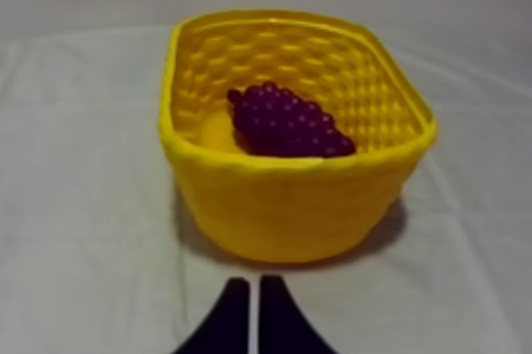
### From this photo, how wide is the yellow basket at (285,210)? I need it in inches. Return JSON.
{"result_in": 6.4}

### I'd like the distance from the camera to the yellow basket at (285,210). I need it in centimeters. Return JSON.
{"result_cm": 26.4}

